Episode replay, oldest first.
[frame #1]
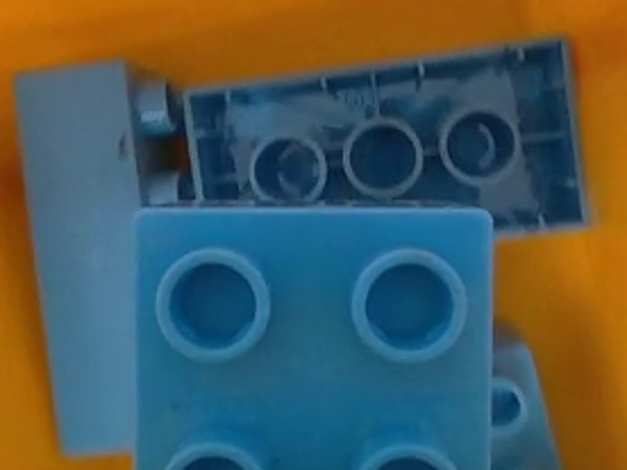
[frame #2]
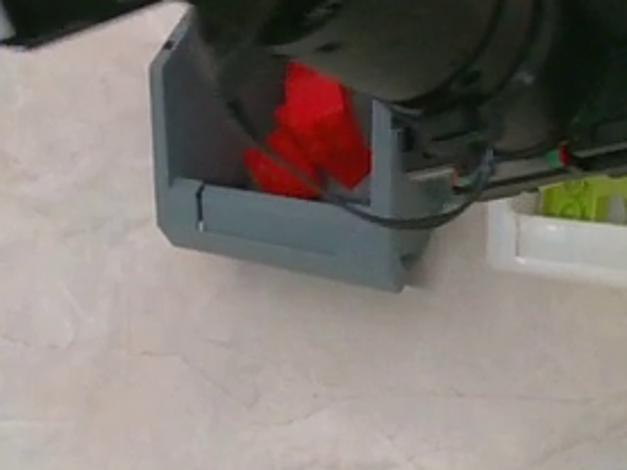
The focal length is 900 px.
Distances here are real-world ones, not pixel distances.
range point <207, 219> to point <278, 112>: 3.7 inches
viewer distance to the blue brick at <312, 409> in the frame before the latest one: 3.1 inches
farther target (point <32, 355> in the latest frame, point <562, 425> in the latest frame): Point <32, 355> in the latest frame
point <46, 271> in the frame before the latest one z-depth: 5.6 inches
